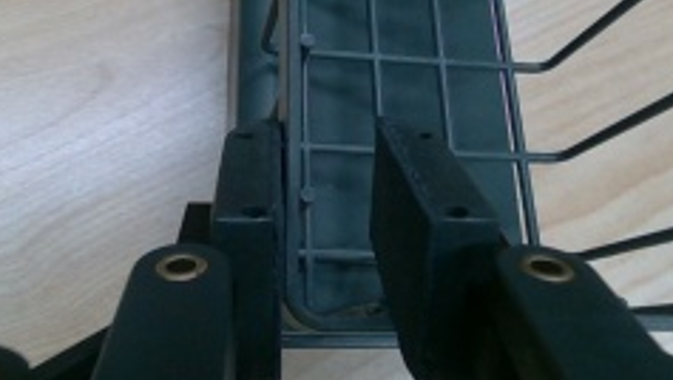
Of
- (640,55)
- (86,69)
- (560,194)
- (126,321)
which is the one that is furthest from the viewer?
(640,55)

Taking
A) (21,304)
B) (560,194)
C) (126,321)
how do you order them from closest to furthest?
(126,321) → (21,304) → (560,194)

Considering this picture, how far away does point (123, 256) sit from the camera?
0.606 feet

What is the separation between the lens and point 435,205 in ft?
0.26

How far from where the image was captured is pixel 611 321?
0.07 m

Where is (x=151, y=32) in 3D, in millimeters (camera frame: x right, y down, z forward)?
(-64, -55, 204)

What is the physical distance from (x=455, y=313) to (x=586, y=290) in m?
0.02

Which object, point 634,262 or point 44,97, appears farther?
point 634,262

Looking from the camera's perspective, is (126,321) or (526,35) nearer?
(126,321)

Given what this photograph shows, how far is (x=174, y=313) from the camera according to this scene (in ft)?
0.21

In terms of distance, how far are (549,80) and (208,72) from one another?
5.09 inches

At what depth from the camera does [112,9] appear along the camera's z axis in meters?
0.20

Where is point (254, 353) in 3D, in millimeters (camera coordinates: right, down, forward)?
(-11, 20, 79)

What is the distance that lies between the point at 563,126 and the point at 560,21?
0.04 meters

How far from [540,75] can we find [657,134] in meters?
0.05

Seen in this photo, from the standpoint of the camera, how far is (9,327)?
17.2 cm

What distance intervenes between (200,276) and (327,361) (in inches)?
5.22

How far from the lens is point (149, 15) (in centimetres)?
20.6

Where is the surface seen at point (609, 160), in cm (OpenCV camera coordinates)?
(10.0, -1.2, 24.0)

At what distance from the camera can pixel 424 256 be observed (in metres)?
0.08

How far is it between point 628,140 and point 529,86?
4.3 centimetres

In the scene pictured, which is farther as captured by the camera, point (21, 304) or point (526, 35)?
point (526, 35)

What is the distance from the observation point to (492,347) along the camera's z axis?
7.7 centimetres
